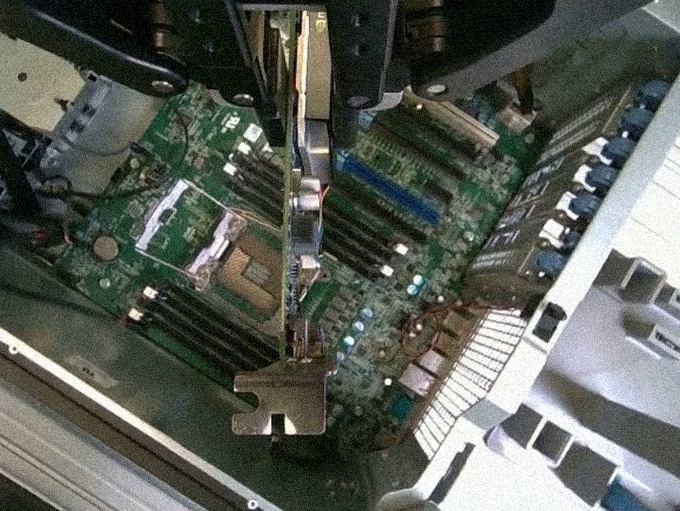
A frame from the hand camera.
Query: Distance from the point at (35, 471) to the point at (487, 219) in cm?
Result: 44 centimetres or so.
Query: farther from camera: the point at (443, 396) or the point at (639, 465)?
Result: The point at (639, 465), I'd say.
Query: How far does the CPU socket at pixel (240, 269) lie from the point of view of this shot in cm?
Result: The CPU socket at pixel (240, 269) sits about 38 centimetres away.
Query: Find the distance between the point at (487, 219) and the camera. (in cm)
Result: Maybe 39 centimetres.
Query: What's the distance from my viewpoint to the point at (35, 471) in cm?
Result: I'd estimate 39 centimetres.
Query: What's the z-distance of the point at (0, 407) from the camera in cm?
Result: It's about 39 centimetres away.
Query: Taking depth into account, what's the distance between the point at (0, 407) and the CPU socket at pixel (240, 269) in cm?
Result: Straight line: 24 centimetres.
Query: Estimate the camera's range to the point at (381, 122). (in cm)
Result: 39 centimetres, roughly.
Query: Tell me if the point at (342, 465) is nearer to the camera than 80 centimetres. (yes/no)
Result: yes
